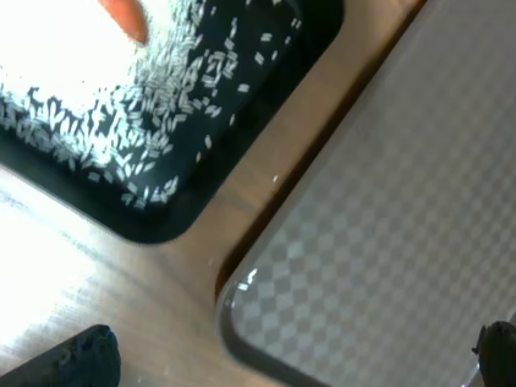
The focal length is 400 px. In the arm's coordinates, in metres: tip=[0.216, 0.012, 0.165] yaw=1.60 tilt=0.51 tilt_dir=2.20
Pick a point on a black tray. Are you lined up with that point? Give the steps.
Black tray: at (151, 223)
Where the gripper would land: (191, 225)
Error right in the picture ≈ -0.018 m
Error up in the picture ≈ -0.004 m
Picture right, in the arm's axes = (cos(yaw), sin(yaw)) = (cos(1.60), sin(1.60)) = (-0.029, 1.000)
Picture up, in the arm's axes = (-sin(yaw), cos(yaw)) = (-1.000, -0.029)
Move = error right × picture right + error up × picture up = -0.018 × (-0.029, 1.000) + (-0.004) × (-1.000, -0.029) = (0.005, -0.018) m
New position = tip + move = (0.216, 0.012) + (0.005, -0.018) = (0.221, -0.006) m
Distance to move = √(0.005² + (-0.018)²) = 0.019 m
Lined up (within 0.02 m)? 0.019 < 0.02, so yes
